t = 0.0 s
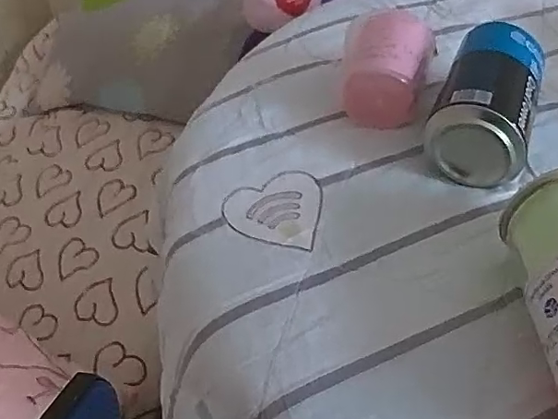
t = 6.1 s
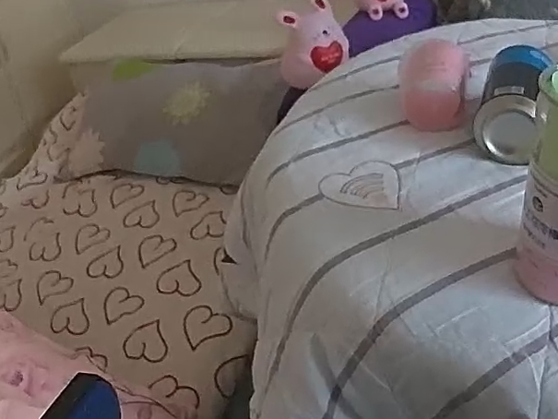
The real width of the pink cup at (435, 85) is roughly 5.8 centimetres.
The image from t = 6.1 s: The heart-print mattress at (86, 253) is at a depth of 108.6 centimetres.
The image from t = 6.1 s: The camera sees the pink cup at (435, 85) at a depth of 46.9 centimetres.
